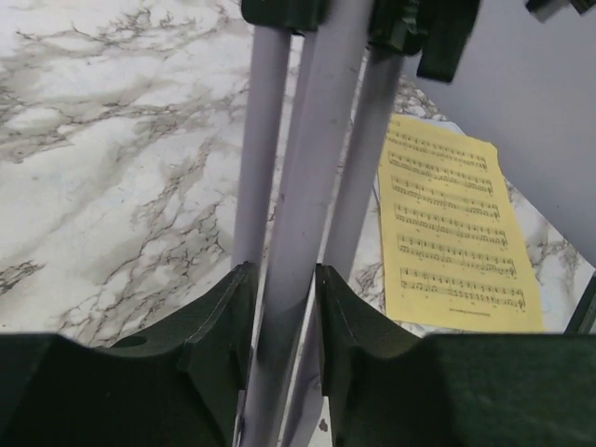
camera-to-surface at (367,265) distance	39 cm
the surface at (20,46) camera distance	37 cm
depth to the surface at (85,175)	33 cm
